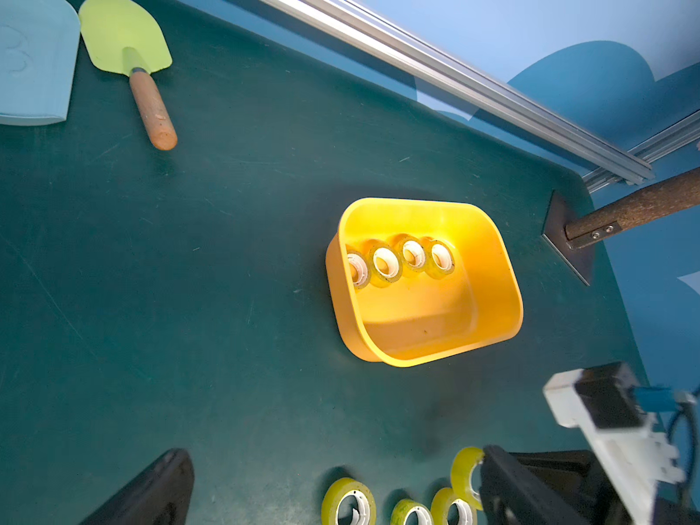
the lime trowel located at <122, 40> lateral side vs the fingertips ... Left.
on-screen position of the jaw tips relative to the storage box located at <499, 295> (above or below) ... Below.
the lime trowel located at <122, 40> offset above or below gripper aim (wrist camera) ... Up 15cm.
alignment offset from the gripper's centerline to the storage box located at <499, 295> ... Right 21cm, then down 10cm.
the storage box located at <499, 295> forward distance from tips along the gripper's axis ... 27cm.
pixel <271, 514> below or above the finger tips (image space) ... Below.
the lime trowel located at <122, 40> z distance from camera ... 29cm.
